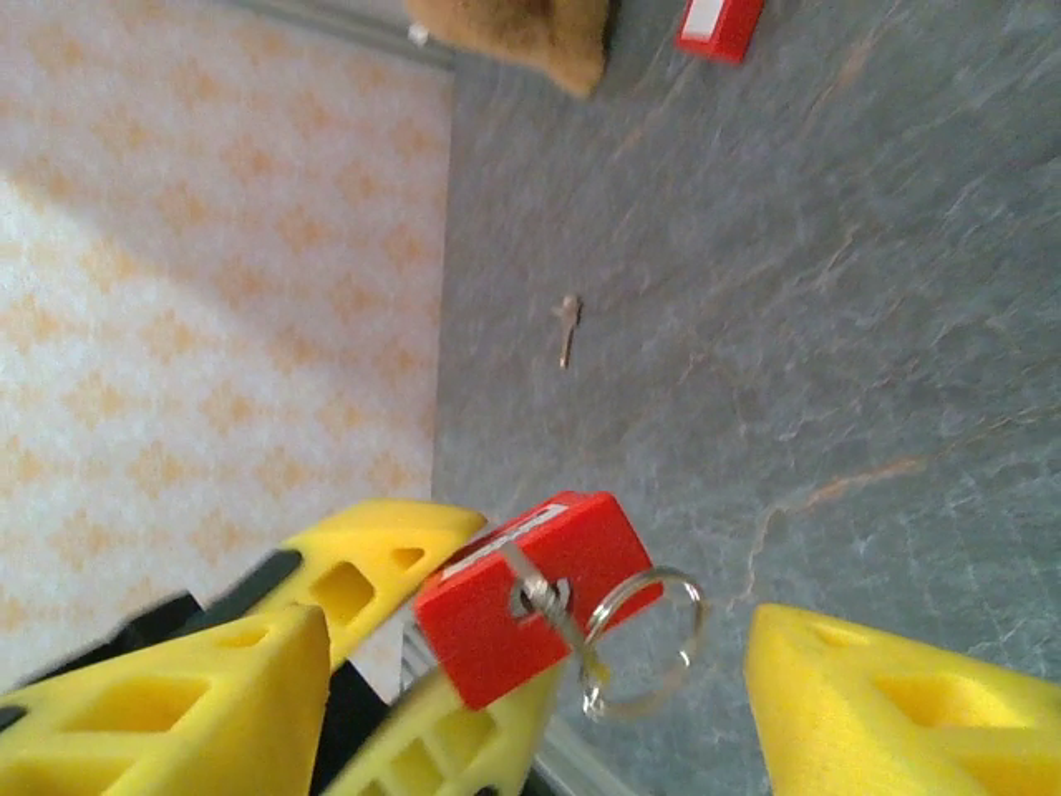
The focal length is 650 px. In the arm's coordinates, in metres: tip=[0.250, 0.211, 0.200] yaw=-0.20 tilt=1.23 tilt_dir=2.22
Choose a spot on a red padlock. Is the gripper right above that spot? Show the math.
Red padlock: pixel (491, 642)
Spot straight below the gripper: (621, 630)
Gap right in the picture ~ -0.014 m
Gap up in the picture ~ -0.003 m
Picture right, in the arm's axes = (cos(yaw), sin(yaw)) = (cos(-0.20), sin(-0.20)) = (0.980, -0.199)
Picture up, in the arm's axes = (-sin(yaw), cos(yaw)) = (0.199, 0.980)
Move = gap right * picture right + gap up * picture up = -0.014 * (0.980, -0.199) + (-0.003) * (0.199, 0.980) = (-0.014, 0.000) m
New position = tip + move = (0.250, 0.211) + (-0.014, 0.000) = (0.236, 0.211) m
Distance to move = sqrt((-0.014)**2 + 0.000**2) = 0.014 m
Lined up (within 0.02 m)? 0.014 < 0.02, so yes
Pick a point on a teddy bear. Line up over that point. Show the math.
Teddy bear: pixel (554, 37)
Spot straight below the gripper: (621, 630)
Gap right in the picture ~ -0.235 m
Gap up in the picture ~ 0.338 m
Picture right, in the arm's axes = (cos(yaw), sin(yaw)) = (cos(-0.20), sin(-0.20)) = (0.980, -0.199)
Picture up, in the arm's axes = (-sin(yaw), cos(yaw)) = (0.199, 0.980)
Move = gap right * picture right + gap up * picture up = -0.235 * (0.980, -0.199) + 0.338 * (0.199, 0.980) = (-0.163, 0.378) m
New position = tip + move = (0.250, 0.211) + (-0.163, 0.378) = (0.087, 0.589) m
Distance to move = sqrt((-0.163)**2 + 0.378**2) = 0.412 m
Lined up already (within 0.02 m)? 0.412 >= 0.02, so no
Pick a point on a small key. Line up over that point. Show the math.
Small key: pixel (569, 314)
Spot straight below the gripper: (621, 630)
Gap right in the picture ~ -0.303 m
Gap up in the picture ~ 0.172 m
Picture right, in the arm's axes = (cos(yaw), sin(yaw)) = (cos(-0.20), sin(-0.20)) = (0.980, -0.199)
Picture up, in the arm's axes = (-sin(yaw), cos(yaw)) = (0.199, 0.980)
Move = gap right * picture right + gap up * picture up = -0.303 * (0.980, -0.199) + 0.172 * (0.199, 0.980) = (-0.263, 0.229) m
New position = tip + move = (0.250, 0.211) + (-0.263, 0.229) = (-0.013, 0.440) m
Distance to move = sqrt((-0.263)**2 + 0.229**2) = 0.349 m
Lined up already (within 0.02 m)? 0.349 >= 0.02, so no
